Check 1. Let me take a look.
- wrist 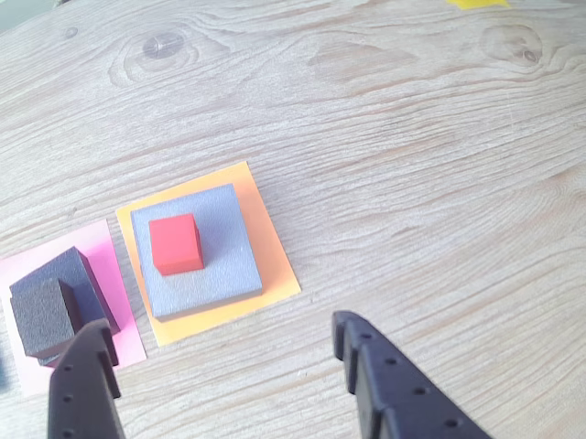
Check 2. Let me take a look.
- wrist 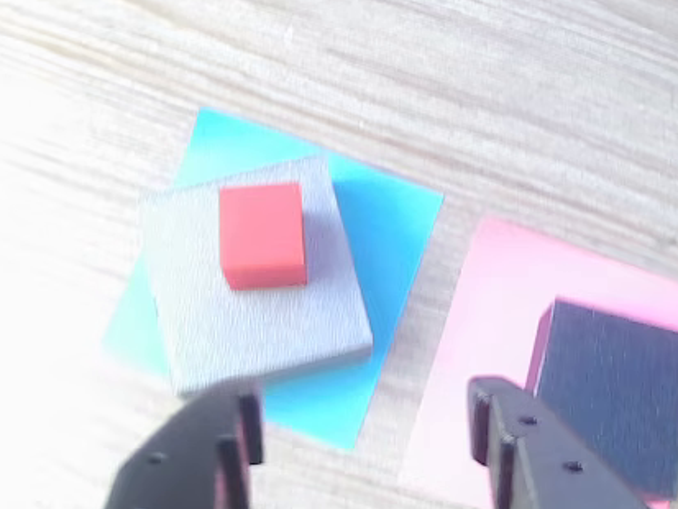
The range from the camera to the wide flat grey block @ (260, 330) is 11.7in.
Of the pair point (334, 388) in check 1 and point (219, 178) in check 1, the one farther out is point (219, 178) in check 1.
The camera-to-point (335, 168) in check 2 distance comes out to 13.8in.
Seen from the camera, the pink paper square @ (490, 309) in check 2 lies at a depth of 12.8in.
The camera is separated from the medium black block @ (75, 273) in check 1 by 12.6in.
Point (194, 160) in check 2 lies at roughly 14.0in from the camera.
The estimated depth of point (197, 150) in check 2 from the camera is 14.0in.
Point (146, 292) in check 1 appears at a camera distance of 13.5in.
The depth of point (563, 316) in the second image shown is 11.7in.
